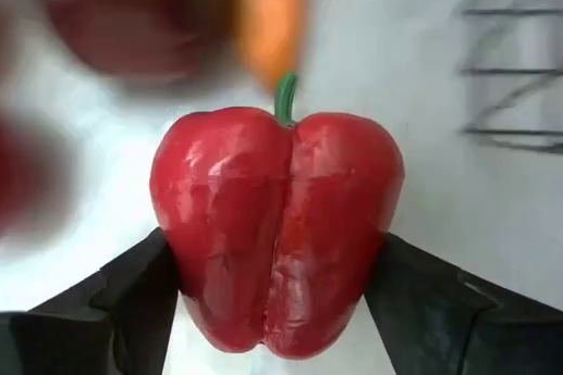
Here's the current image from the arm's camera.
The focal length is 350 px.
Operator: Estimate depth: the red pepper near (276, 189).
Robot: approx. 7 centimeters
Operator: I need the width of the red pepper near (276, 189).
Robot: approx. 6 centimeters
